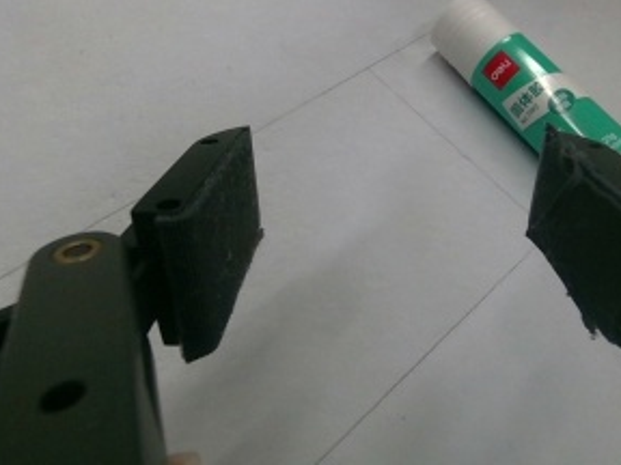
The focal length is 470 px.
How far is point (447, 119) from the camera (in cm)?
17.5
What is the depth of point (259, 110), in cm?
16.6
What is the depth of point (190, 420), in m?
0.12
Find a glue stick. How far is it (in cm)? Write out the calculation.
Position in the image: (535, 82)
Edges: (508, 124), (559, 69)
Apparent size = √((559 - 508)² + (124 - 69)²) = 75 px
Real size ≈ 2.4 cm
Distance from the camera = focal length × real size / apparent size = 470 × 2.4 / 75 = 15.0 cm
